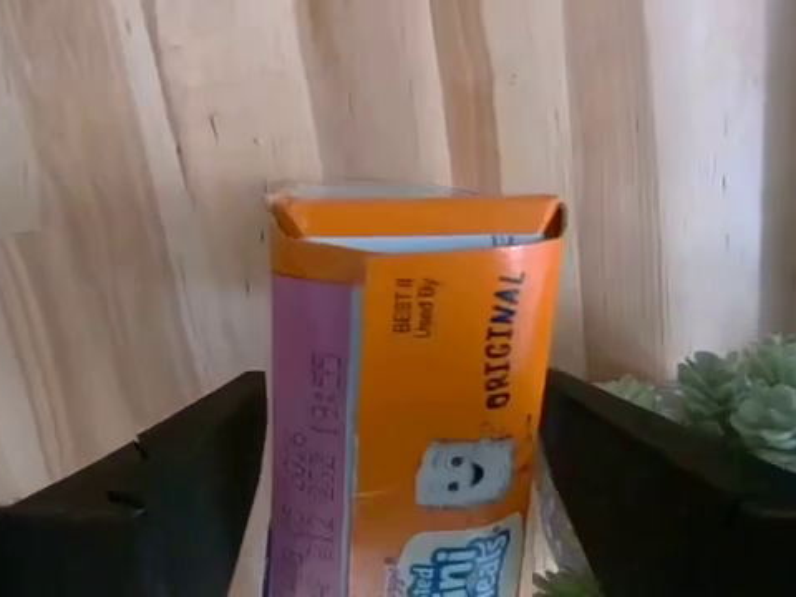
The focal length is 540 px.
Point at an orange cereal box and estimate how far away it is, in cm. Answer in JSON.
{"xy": [418, 267], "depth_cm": 6.3}
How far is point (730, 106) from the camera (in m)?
0.193
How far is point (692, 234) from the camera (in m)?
0.203
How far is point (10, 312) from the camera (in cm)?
18.4
